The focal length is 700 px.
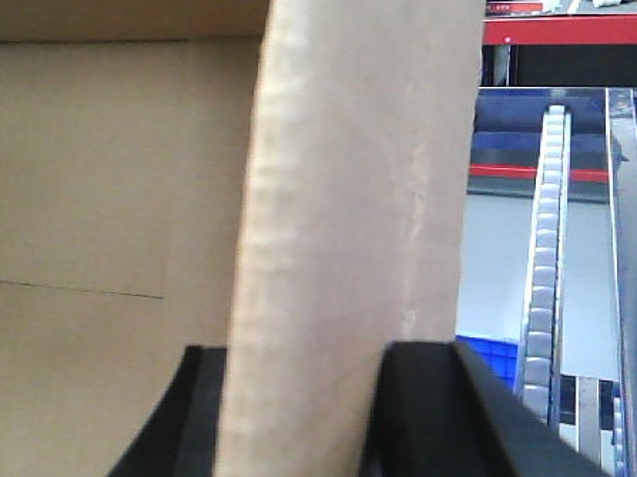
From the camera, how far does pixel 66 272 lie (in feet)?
1.21

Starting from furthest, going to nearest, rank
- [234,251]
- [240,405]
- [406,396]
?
[234,251] > [406,396] > [240,405]

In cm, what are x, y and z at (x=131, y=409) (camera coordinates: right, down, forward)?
(-9.1, 8.3, 35.2)

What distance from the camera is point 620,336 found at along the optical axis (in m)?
0.63

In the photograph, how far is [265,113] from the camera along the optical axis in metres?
0.07

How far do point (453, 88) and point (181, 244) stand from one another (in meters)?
0.22

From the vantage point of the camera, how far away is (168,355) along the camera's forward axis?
0.35m

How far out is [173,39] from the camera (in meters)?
0.35

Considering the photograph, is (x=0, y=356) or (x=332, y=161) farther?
(x=0, y=356)

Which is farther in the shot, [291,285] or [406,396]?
[406,396]

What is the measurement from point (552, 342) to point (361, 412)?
61.5cm

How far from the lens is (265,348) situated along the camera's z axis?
0.07 m

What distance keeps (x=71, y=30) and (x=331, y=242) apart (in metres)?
0.31

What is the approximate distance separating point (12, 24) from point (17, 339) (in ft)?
0.53

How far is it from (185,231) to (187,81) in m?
0.07

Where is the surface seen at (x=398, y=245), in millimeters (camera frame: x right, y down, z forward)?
(13, 1, 112)

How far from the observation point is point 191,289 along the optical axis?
0.35 metres

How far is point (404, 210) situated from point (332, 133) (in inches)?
1.63

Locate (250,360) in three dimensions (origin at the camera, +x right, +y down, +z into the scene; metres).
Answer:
(-0.006, 0.011, 0.067)

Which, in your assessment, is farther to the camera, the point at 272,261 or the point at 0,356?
the point at 0,356

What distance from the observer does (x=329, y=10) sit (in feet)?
0.24

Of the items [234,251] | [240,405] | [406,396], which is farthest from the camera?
[234,251]

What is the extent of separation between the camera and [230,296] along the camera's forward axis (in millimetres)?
341
